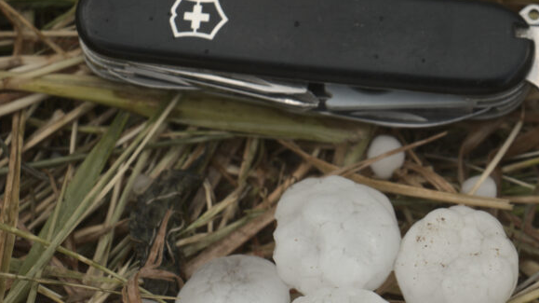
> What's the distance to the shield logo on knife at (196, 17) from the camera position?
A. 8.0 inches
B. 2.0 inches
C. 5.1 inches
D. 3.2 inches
A. 8.0 inches
